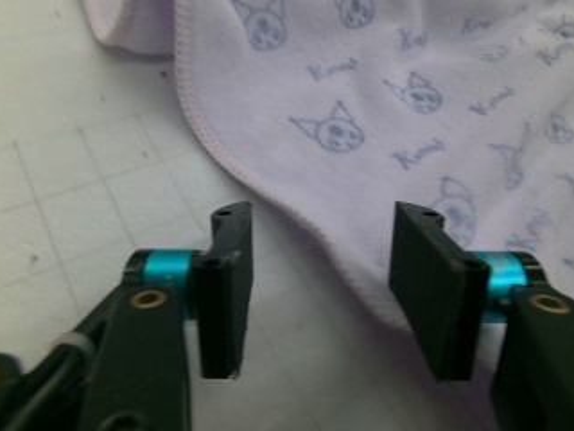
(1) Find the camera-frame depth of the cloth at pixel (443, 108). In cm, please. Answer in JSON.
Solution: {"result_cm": 17.4}
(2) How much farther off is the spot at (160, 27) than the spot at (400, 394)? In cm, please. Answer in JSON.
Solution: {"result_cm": 4.7}
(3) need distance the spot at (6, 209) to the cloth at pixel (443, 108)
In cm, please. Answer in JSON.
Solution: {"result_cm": 17.1}
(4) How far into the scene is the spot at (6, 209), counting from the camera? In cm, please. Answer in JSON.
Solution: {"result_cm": 11.2}
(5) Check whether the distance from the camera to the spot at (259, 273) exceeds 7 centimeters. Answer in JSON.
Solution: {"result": true}
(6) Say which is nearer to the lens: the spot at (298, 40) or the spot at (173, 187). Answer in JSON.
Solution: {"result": "spot at (173, 187)"}
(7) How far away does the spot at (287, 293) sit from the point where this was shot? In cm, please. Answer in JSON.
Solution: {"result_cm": 11.6}
